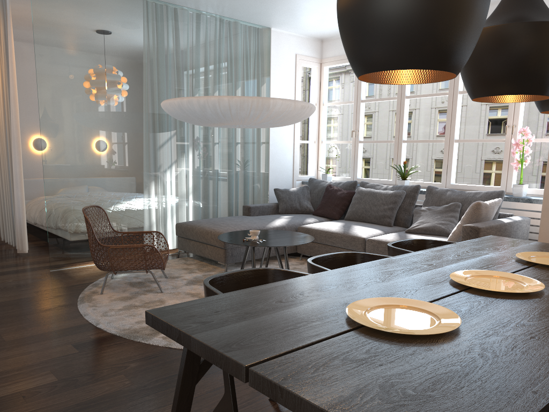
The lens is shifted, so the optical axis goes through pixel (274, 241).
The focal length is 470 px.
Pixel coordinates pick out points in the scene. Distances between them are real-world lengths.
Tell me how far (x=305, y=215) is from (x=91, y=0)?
3.24 metres

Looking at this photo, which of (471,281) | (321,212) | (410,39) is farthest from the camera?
(321,212)

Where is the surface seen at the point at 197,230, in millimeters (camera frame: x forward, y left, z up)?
(5038, 818, 114)

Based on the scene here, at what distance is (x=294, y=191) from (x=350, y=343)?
4929mm

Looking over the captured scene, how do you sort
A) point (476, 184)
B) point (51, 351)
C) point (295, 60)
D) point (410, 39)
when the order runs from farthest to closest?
point (476, 184), point (295, 60), point (51, 351), point (410, 39)

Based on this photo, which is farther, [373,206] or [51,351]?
[373,206]

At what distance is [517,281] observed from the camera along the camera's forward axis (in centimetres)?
199

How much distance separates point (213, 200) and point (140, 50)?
1875 millimetres

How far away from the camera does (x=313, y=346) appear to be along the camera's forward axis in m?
1.29

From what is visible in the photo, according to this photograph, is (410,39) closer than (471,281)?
Yes

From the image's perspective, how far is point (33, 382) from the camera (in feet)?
8.11

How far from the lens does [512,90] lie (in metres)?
1.68

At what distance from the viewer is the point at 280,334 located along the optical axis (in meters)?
1.37

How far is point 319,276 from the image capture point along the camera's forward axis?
6.68 ft

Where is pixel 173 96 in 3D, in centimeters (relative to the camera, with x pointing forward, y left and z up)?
(535, 114, 163)

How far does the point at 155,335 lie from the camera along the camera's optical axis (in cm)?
310

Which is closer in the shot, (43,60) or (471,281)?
(471,281)

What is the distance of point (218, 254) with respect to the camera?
4809mm

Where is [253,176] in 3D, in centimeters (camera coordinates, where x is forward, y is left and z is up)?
(627, 28, 87)

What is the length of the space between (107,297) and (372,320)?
294 cm

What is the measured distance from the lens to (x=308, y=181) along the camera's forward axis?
6.41 meters

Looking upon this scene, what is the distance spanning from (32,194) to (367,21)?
7.13 metres

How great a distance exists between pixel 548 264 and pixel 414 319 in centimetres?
123
